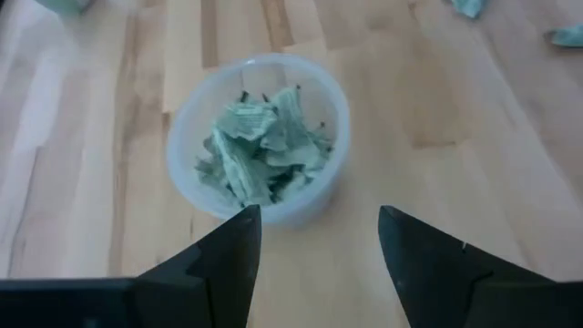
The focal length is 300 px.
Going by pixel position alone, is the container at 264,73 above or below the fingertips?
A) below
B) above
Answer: B) above
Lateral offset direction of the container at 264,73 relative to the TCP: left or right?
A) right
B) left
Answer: B) left
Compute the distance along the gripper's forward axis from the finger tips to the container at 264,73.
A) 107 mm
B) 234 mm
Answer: A) 107 mm
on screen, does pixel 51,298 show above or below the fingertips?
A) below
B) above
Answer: A) below
